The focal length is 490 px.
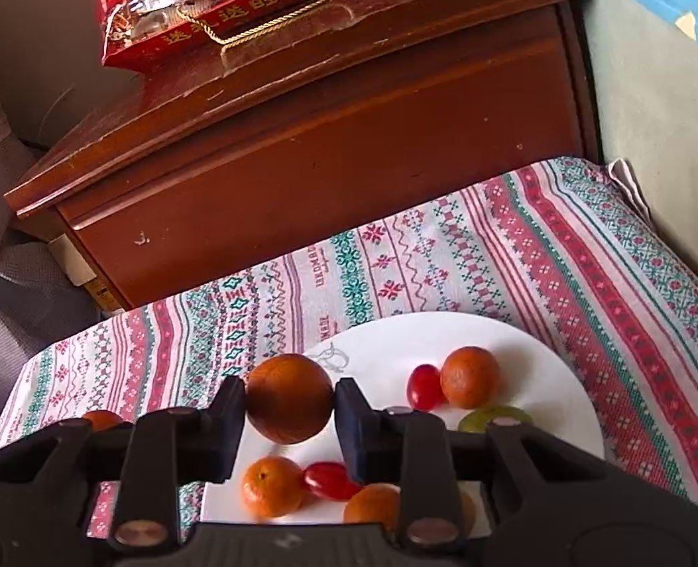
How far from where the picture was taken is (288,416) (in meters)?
0.14

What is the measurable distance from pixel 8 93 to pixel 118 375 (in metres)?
0.63

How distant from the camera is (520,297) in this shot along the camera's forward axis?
29.2 centimetres

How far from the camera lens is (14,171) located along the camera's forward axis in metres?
0.55

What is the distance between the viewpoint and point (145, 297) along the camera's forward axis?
432 millimetres

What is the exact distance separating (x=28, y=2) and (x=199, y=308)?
637mm

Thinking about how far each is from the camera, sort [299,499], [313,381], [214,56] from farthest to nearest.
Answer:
[214,56] > [299,499] > [313,381]

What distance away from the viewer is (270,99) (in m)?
0.31

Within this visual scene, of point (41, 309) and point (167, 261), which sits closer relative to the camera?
point (167, 261)

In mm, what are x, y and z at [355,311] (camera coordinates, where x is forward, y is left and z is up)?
(338, -5, -19)

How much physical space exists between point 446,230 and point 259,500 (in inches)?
8.91

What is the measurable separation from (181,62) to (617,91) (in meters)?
0.42

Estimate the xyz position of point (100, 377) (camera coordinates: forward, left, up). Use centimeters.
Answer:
(38.5, 21.4, -8.4)

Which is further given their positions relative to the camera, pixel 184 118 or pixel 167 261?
pixel 167 261

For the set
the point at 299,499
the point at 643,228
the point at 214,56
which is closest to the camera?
the point at 299,499

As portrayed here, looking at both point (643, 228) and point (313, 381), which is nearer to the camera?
point (313, 381)

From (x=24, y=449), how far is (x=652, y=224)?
1.228ft

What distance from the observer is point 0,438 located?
1.188 ft

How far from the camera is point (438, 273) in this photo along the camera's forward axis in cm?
33.4

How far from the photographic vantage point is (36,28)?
23.74 inches

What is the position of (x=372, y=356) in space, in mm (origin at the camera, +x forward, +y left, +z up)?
(289, -14, -43)

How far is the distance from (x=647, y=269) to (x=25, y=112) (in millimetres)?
898

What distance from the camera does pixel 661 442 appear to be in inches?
7.31
